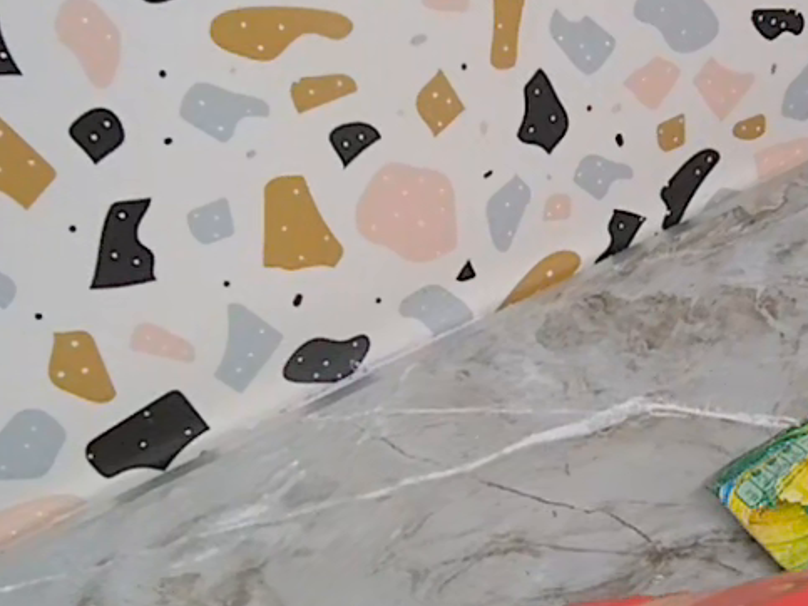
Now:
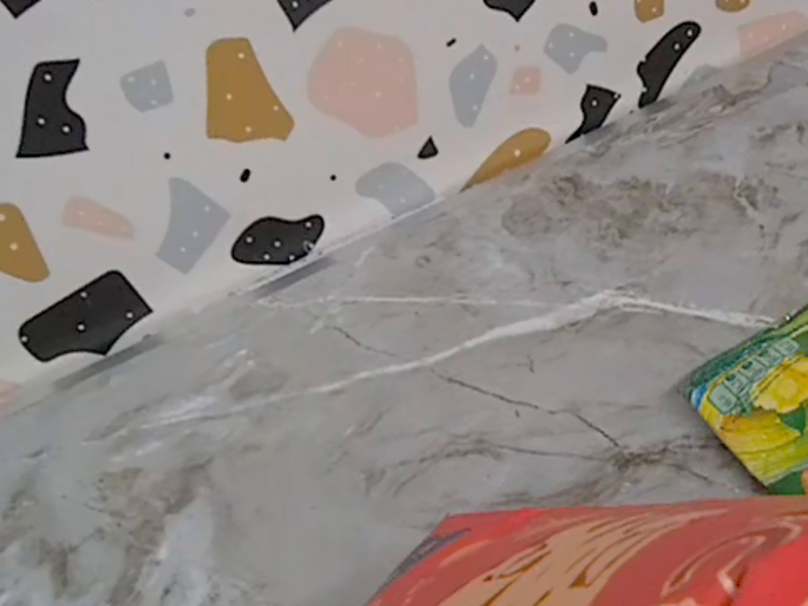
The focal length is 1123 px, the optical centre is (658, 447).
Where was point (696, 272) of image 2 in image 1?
[721, 377]
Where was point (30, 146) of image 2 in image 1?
[104, 278]
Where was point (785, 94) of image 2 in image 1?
[801, 213]
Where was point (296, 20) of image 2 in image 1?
[347, 158]
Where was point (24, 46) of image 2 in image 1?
[101, 188]
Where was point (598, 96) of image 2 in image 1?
[624, 219]
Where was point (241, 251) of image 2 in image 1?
[292, 371]
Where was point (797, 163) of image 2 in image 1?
out of view
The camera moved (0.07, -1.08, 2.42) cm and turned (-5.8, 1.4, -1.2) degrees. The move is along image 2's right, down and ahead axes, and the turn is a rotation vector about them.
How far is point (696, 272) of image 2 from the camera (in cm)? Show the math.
Same point in image 1: (721, 377)
Lens distortion: small, but non-square pixels can throw off triangulation
Estimated depth ~ 53.6 cm
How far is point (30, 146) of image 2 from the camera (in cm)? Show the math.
Same point in image 1: (104, 278)
Lens distortion: small, but non-square pixels can throw off triangulation
Estimated depth ~ 49.5 cm
